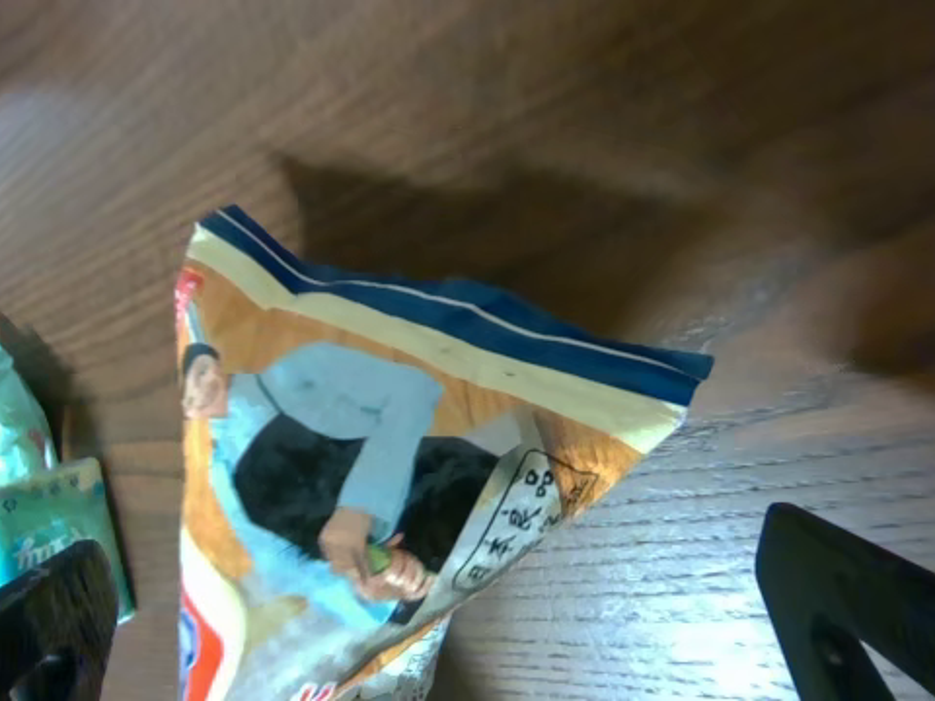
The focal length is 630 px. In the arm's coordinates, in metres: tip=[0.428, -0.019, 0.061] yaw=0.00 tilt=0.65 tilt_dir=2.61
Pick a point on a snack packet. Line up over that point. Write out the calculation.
Snack packet: pixel (415, 419)
Where the gripper would land: (432, 567)
Error right in the picture ~ -0.010 m
Error up in the picture ~ 0.021 m
Picture right, in the arm's axes = (cos(yaw), sin(yaw)) = (cos(0.00), sin(0.00)) = (1.000, 0.000)
Picture up, in the arm's axes = (-sin(yaw), cos(yaw)) = (0.000, 1.000)
Move = error right * picture right + error up * picture up = -0.010 * (1.000, 0.000) + 0.021 * (0.000, 1.000) = (-0.010, 0.021) m
Target = tip + move = (0.428, -0.019) + (-0.010, 0.021) = (0.418, 0.002) m
Length of the move = sqrt((-0.010)**2 + 0.021**2) = 0.023 m
Lined up to begin with (within 0.02 m)? 0.023 >= 0.02, so no
